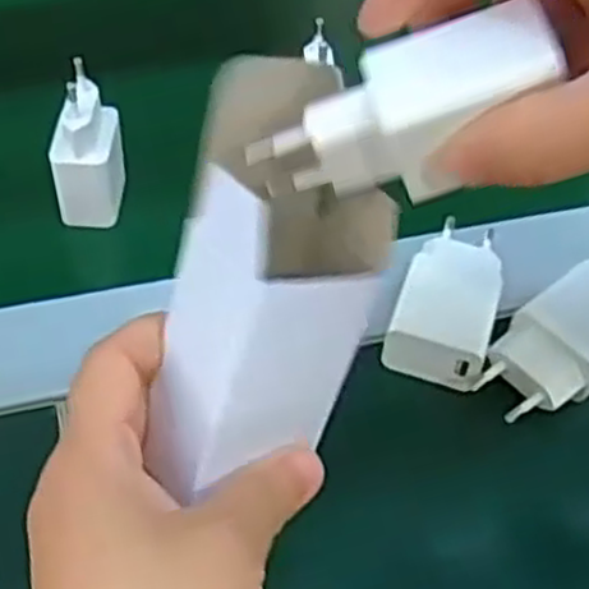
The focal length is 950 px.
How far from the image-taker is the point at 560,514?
21.81 inches

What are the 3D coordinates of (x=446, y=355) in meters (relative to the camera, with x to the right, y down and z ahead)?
(0.060, 0.024, 0.388)

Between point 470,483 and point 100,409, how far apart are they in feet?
1.195

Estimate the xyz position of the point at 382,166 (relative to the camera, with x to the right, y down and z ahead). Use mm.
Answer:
(23, -33, 247)

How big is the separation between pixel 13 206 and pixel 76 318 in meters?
0.083

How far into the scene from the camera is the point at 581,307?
0.392 m

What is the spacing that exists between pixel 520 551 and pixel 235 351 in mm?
362

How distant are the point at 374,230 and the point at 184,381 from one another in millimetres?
70

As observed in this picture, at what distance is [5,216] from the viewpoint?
45.5 cm

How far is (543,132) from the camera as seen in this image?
0.725 feet

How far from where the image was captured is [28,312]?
404 mm

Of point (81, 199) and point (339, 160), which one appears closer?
point (339, 160)

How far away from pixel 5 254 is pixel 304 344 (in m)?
0.244

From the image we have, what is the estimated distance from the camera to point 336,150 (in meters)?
0.244

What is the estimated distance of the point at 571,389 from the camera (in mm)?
383

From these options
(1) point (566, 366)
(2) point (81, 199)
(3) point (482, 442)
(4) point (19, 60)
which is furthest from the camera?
(4) point (19, 60)

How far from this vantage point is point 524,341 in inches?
15.23

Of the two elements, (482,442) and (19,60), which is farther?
(19,60)

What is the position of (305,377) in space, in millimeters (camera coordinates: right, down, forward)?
(3, 24, 279)

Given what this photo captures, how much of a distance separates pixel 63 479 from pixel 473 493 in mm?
371

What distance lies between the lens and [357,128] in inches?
9.38

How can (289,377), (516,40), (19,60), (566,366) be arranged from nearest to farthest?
(516,40), (289,377), (566,366), (19,60)
